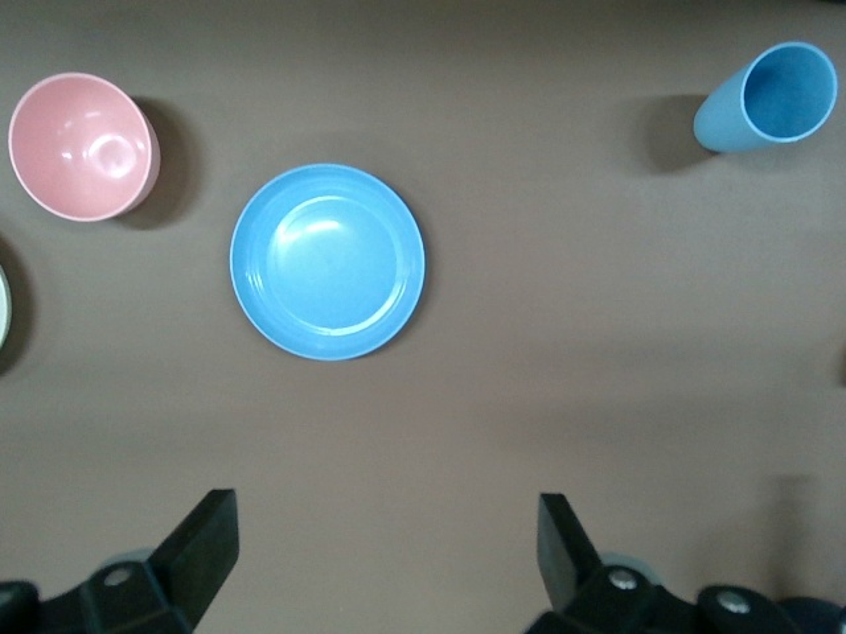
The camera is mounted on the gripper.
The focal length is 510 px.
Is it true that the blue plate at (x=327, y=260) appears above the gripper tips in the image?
yes
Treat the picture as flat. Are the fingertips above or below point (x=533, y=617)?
above
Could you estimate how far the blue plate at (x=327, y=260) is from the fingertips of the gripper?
40.6 cm
